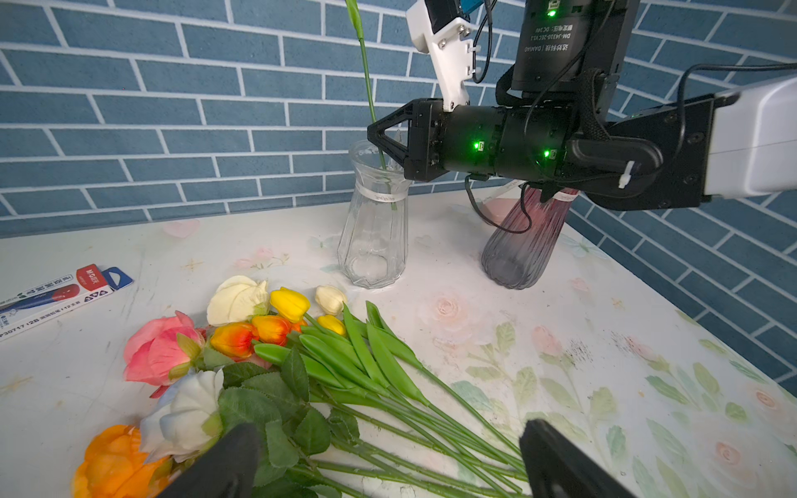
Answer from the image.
width of the orange tulip @ (x=231, y=341)?
Options: 2.3 in | 0.8 in | 1.1 in | 1.6 in
=> 1.6 in
